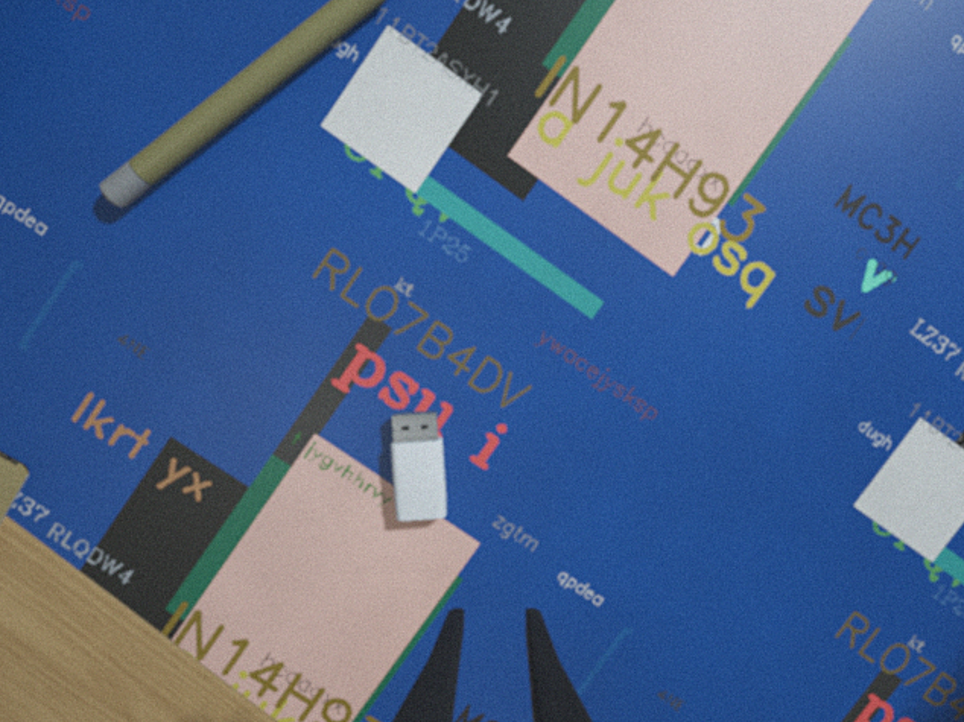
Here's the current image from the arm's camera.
How much approach distance remains between the fingertips and the pen?
Answer:
8.7 centimetres
In this camera frame, is the pen above or below where the gripper is pointing, i.e. should it move up or down?
Answer:
up
How far does the plug lie from the point of view of this shot?
Answer:
20.0 centimetres
Please report the left/right offset of pixel (215, 701) from the gripper.
Answer:
left 9.5 centimetres
Which way is the plug, left or right of the gripper jaws?
Answer:
left
Give the distance from the end effector fingertips to pixel (23, 570).
Answer:
18.9 centimetres
For the pen, what's the left/right correction for the gripper?
Answer:
left 7.2 centimetres
What's the distance to pixel (215, 701) from the camera position?
Answer:
21.2 centimetres
